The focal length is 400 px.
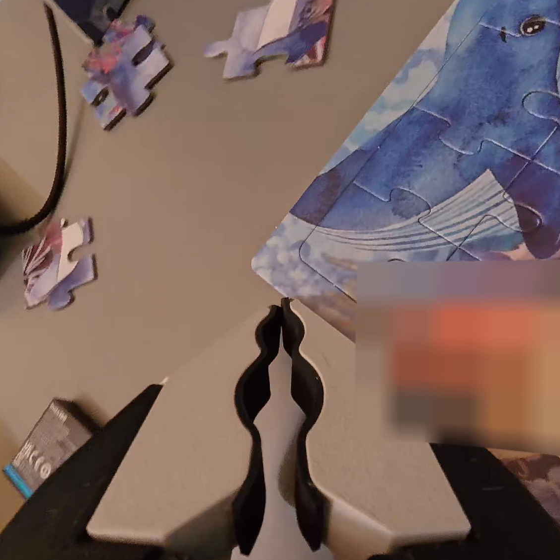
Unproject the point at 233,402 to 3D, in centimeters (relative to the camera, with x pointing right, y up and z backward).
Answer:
(-1.1, -2.9, -8.7)

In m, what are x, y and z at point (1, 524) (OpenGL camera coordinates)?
(-0.131, -0.116, -0.171)

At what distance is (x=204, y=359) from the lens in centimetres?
10.3

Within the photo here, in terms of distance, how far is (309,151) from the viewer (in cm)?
17.3

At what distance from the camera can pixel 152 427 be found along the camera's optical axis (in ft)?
0.263

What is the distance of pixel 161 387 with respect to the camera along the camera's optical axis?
9.3 cm

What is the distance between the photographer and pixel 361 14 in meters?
0.185

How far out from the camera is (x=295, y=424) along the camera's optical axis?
13.6 centimetres

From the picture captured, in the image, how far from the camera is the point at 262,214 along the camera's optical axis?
171 millimetres

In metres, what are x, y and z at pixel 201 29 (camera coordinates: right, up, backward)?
(-0.037, 0.115, -0.220)

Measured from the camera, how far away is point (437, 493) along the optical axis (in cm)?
6.5

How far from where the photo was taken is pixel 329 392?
0.091 meters
